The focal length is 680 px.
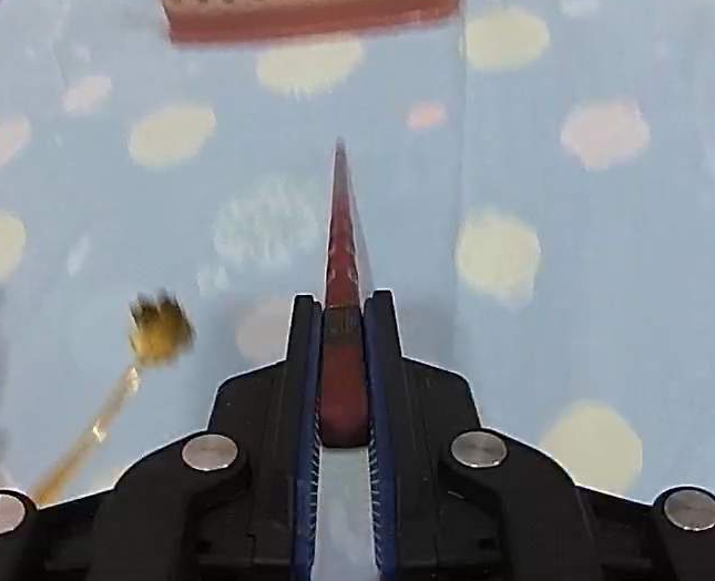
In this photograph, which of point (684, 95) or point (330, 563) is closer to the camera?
point (330, 563)

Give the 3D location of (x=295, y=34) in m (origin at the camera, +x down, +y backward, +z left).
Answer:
(-0.149, -0.383, 0.037)

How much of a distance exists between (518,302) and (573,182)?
0.211 ft

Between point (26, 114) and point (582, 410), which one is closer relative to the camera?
point (582, 410)

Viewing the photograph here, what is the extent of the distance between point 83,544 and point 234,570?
0.018 metres

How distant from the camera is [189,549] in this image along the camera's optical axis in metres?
0.069

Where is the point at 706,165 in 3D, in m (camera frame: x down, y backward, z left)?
(-0.048, -0.266, -0.151)

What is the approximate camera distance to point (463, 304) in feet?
0.839

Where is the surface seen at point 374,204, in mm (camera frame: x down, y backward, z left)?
(-37, -293, -7)

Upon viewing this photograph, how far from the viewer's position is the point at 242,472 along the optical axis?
80 mm

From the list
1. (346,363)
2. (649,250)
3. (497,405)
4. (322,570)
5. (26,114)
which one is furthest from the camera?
(26,114)

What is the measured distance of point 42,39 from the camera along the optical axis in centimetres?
44.1

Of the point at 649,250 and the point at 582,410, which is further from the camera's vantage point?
the point at 649,250

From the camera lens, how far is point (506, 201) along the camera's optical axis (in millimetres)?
279

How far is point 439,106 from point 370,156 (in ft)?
0.147

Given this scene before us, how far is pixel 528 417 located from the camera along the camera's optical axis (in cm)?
22.4

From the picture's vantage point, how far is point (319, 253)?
0.928ft

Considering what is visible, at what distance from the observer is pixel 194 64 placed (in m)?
0.384

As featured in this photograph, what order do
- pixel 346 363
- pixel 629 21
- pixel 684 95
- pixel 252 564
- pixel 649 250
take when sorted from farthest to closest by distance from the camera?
pixel 629 21
pixel 684 95
pixel 649 250
pixel 346 363
pixel 252 564

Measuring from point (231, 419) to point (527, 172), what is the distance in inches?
8.83

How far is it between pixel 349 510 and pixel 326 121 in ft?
0.630

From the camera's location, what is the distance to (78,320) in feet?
0.939

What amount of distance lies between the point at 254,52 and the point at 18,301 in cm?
19.6
